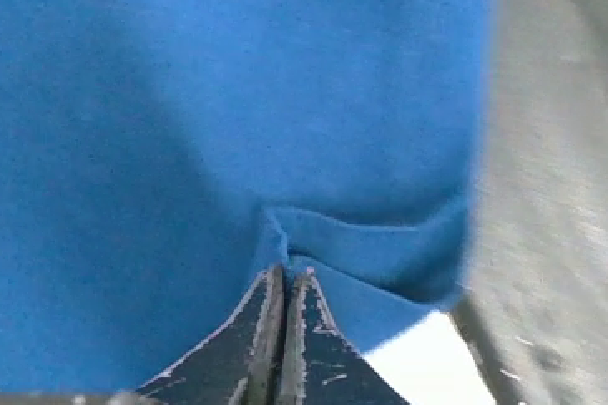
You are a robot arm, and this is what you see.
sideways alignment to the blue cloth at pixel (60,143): 64 millimetres to the left
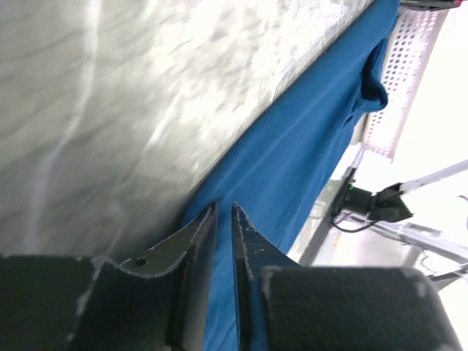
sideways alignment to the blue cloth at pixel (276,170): 37 millimetres to the right
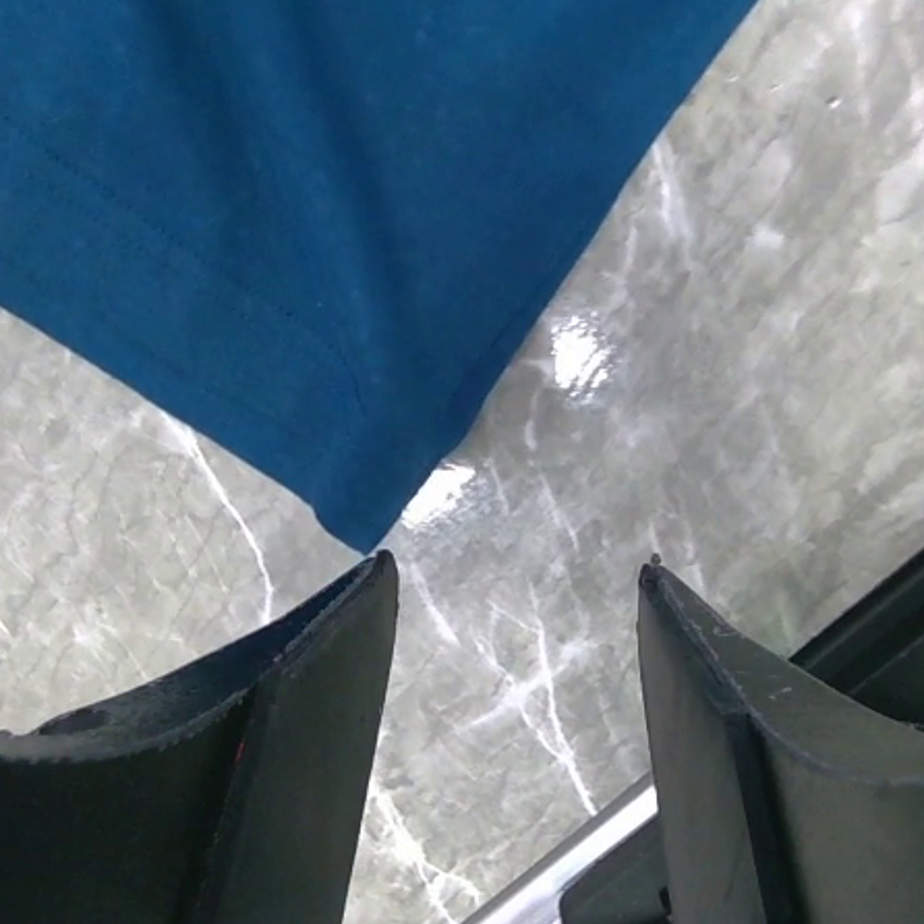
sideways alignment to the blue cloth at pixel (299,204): 52 millimetres to the left
